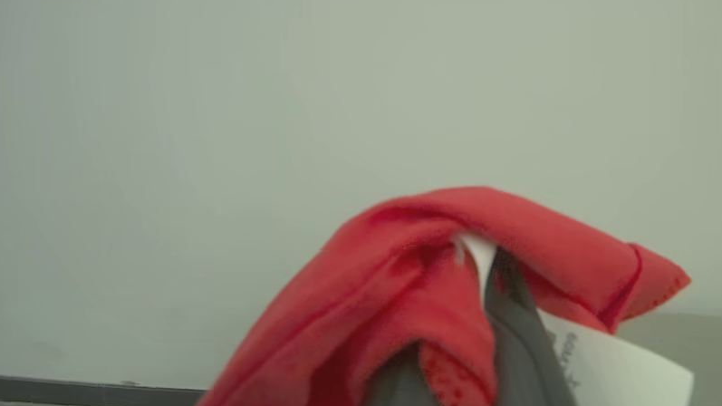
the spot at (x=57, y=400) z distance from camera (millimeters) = 744
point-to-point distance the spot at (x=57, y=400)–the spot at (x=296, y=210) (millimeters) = 482
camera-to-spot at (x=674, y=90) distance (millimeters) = 560
